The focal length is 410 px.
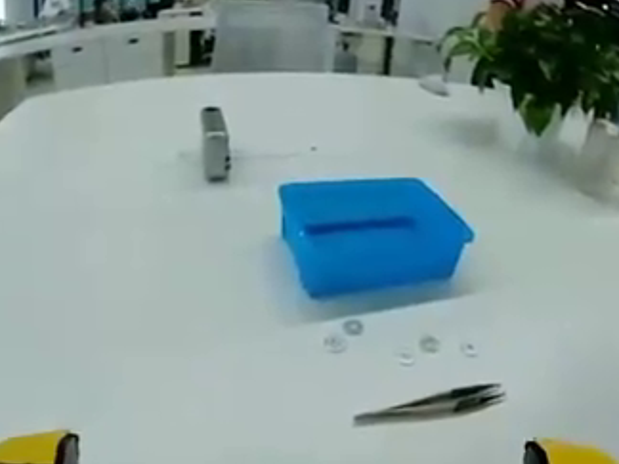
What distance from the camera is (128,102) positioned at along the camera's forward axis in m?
0.831

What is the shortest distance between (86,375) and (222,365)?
0.359 ft

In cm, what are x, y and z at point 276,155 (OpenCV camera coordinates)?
(-5.1, -11.7, 60.8)

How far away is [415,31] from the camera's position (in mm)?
3126

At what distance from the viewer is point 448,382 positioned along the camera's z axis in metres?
0.288

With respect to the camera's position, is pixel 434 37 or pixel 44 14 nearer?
pixel 434 37

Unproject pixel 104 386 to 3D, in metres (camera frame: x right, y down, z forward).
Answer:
(-0.153, 0.115, 0.257)

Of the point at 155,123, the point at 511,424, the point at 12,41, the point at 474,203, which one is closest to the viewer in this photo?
the point at 511,424

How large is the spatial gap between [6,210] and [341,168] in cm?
48.6

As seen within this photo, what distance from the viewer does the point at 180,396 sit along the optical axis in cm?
26.1

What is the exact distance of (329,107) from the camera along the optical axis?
33.36 inches

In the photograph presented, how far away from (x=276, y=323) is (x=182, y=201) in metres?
0.229

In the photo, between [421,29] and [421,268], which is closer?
[421,268]

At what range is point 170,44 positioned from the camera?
2.386 metres

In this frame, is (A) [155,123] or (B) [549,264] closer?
(B) [549,264]

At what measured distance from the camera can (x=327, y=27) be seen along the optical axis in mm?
1579

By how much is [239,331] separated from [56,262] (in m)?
0.220

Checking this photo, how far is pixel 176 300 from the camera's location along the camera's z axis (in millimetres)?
340

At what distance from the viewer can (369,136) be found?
2.350ft

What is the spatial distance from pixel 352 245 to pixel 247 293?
0.129 metres

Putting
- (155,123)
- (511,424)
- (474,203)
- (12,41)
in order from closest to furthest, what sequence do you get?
(511,424) → (474,203) → (155,123) → (12,41)

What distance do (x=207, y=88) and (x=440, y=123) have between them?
1.829 ft

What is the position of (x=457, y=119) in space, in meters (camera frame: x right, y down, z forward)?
(0.350, -0.268, 0.882)
